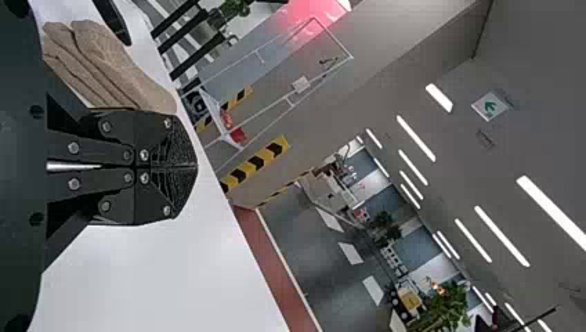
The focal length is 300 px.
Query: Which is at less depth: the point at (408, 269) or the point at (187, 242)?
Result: The point at (187, 242).
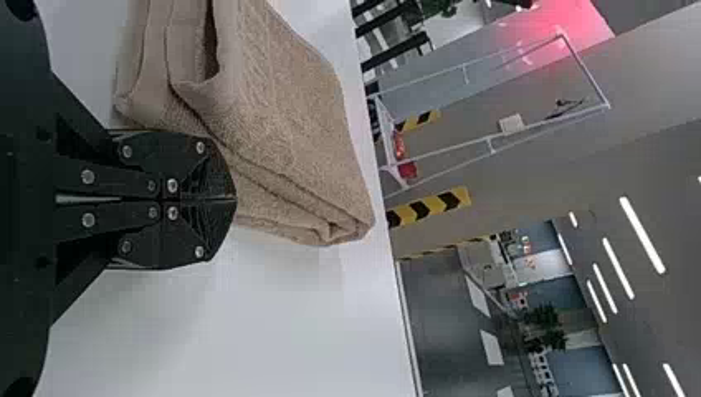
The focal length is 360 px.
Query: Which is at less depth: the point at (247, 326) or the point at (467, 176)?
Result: The point at (247, 326).
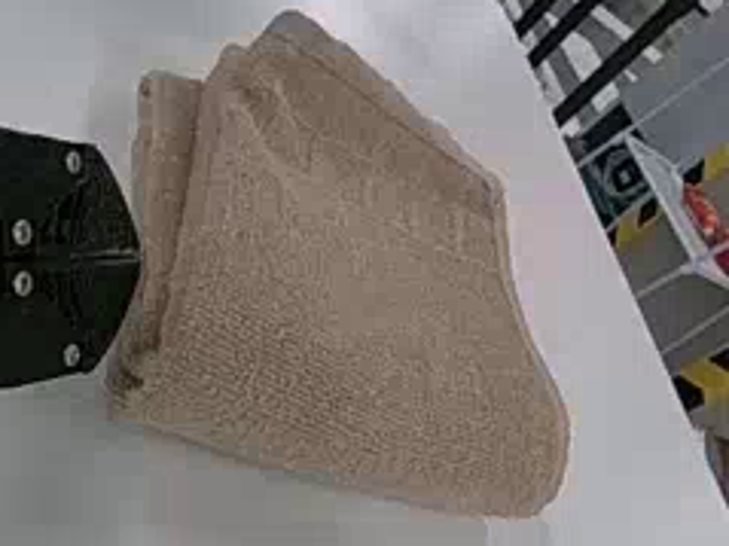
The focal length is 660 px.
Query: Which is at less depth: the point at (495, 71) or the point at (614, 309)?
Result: The point at (614, 309).
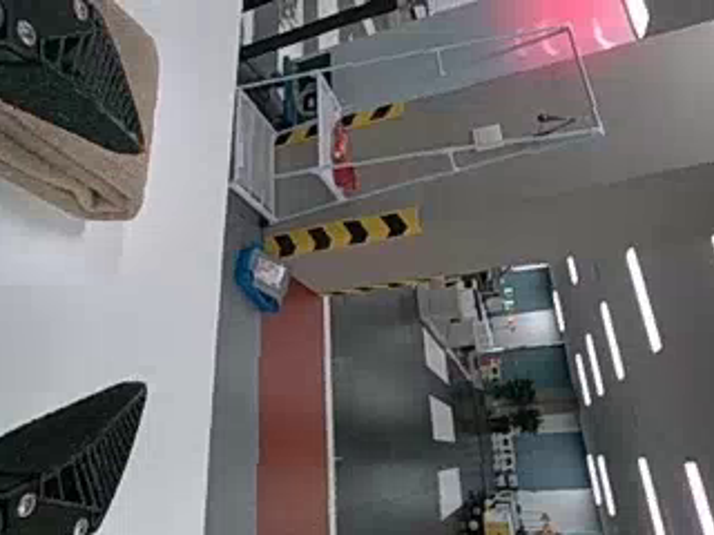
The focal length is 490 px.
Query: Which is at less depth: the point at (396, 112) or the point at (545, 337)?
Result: The point at (396, 112).
